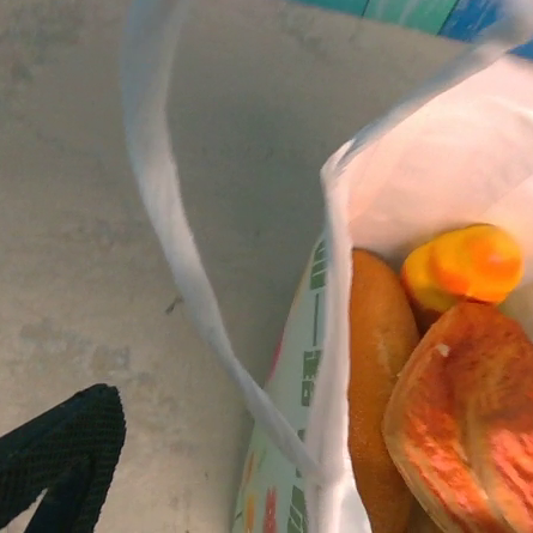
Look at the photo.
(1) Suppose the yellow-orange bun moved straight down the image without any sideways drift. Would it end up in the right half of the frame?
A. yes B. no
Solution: A.
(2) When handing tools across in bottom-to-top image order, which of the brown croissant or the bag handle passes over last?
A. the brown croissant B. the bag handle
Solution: B.
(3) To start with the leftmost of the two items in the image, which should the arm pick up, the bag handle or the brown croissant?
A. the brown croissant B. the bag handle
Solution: B.
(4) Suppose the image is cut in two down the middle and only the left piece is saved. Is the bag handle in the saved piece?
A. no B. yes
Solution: B.
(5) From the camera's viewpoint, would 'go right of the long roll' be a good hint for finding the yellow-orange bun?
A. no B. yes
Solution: B.
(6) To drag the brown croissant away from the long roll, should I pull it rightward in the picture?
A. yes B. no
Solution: A.
